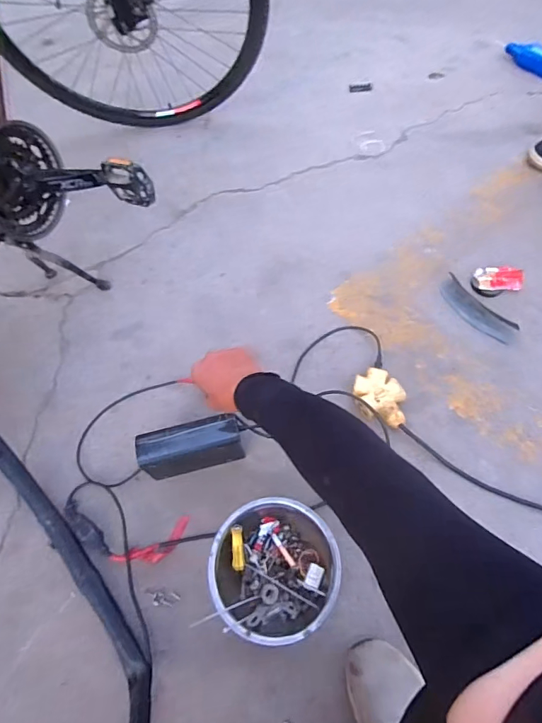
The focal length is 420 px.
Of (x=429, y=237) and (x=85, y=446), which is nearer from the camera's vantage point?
(x=85, y=446)

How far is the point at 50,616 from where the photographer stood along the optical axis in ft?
2.06

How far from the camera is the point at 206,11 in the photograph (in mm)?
1007

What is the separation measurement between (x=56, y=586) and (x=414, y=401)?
66.4 cm

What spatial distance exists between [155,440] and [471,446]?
21.18 inches

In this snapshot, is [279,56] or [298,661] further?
[279,56]

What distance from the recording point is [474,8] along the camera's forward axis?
150.3 cm

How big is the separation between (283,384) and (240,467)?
347 millimetres

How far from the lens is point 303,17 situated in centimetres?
144.6

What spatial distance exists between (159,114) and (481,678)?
1.46m

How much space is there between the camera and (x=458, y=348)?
825 millimetres

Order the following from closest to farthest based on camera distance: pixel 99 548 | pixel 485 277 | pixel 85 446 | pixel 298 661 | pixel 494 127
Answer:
pixel 298 661
pixel 99 548
pixel 85 446
pixel 485 277
pixel 494 127

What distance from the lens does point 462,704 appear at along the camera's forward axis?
0.681 ft

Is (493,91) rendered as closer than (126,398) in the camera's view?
No

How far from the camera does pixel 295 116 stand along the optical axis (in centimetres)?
125.7

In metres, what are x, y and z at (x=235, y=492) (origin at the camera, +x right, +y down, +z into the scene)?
(-0.062, 0.231, 0.740)

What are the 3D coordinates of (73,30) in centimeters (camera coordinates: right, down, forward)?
(-47.4, -79.4, 100.4)

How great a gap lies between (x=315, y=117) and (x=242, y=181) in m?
0.34

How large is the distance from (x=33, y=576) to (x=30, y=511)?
10.6cm

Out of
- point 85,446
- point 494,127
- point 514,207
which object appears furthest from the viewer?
point 494,127

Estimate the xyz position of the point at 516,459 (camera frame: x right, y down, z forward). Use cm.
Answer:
(42.0, 16.8, 71.9)

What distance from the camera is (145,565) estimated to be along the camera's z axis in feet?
2.18

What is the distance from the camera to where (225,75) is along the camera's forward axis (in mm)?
1162
